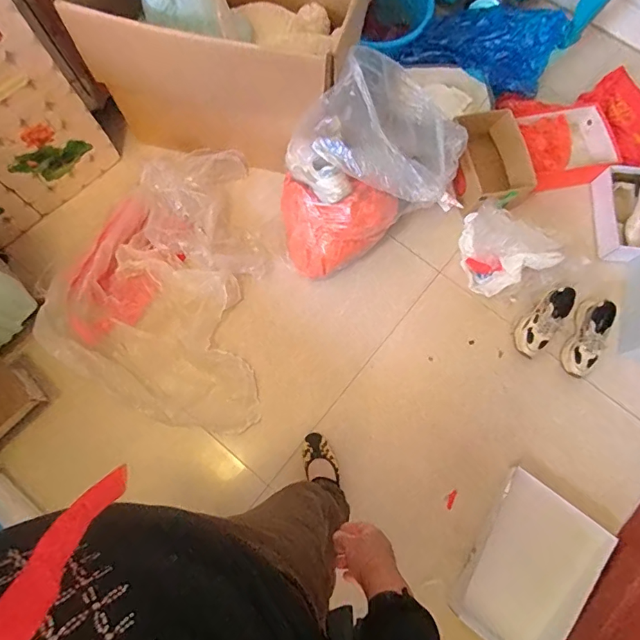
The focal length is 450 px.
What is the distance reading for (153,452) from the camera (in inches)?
47.84

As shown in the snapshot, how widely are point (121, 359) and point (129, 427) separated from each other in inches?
7.76

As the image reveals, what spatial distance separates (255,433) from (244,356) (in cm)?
22.2

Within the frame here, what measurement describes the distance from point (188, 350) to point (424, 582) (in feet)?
2.890

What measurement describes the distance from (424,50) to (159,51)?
816 millimetres

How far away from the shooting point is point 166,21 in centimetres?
109.1

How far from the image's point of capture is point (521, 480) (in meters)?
1.202

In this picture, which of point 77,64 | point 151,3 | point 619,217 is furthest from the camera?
point 619,217

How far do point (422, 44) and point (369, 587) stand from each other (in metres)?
1.533

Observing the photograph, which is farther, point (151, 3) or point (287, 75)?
point (287, 75)

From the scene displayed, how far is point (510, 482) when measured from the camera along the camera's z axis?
47.68 inches

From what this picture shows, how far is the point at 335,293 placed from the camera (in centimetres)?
134.9

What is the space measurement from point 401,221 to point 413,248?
0.303 feet

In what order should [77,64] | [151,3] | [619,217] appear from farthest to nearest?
[619,217] → [77,64] → [151,3]

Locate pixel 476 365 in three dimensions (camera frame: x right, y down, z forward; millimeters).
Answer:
(463, 134, 1321)

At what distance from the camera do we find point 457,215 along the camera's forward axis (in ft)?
4.595

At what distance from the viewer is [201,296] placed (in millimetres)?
1246

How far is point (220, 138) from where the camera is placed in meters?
1.507

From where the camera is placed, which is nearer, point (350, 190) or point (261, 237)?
point (350, 190)

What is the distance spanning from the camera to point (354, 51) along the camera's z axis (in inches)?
41.68

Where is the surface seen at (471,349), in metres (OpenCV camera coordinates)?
(0.451, 0.088, 1.335)

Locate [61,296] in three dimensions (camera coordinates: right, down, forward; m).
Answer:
(-0.701, -0.065, 1.217)

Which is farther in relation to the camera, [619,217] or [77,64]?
[619,217]
